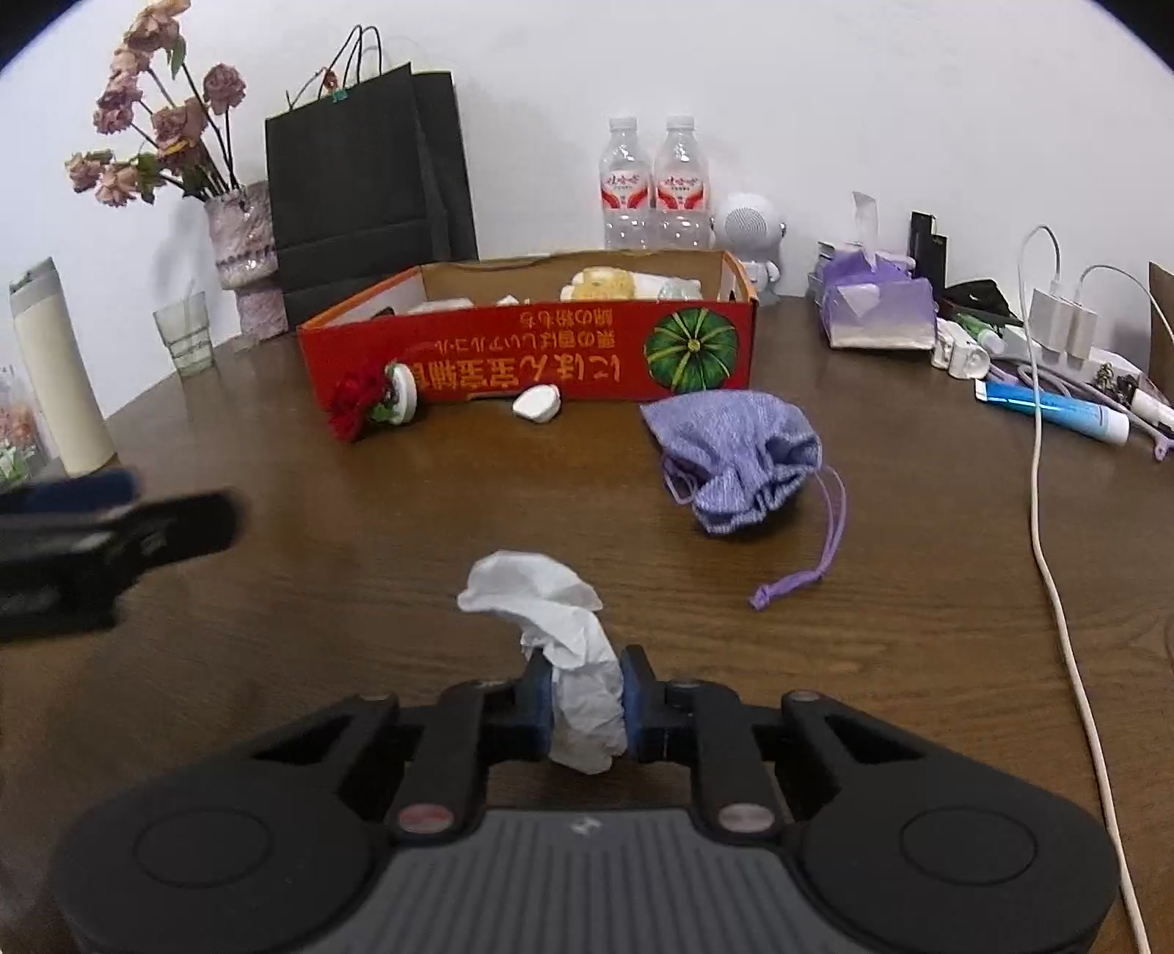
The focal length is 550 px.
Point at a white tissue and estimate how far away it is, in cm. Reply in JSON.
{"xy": [532, 591], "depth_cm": 13.3}
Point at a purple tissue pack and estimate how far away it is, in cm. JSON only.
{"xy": [870, 306], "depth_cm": 39.2}
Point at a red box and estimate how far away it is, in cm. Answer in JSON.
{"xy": [596, 349], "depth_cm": 33.0}
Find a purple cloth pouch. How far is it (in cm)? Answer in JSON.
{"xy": [739, 452], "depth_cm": 21.8}
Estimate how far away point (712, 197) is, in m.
0.55
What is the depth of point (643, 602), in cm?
20.7
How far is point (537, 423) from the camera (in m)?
0.34
